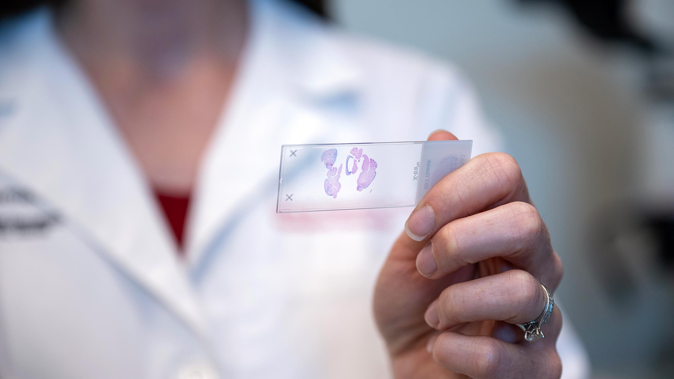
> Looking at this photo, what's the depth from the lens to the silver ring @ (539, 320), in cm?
23.6
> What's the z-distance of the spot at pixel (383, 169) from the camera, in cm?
24.5
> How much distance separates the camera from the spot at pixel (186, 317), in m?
0.349
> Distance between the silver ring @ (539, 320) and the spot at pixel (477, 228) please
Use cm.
4.6
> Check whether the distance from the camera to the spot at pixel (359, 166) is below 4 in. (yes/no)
no
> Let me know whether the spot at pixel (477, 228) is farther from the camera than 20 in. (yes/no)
no
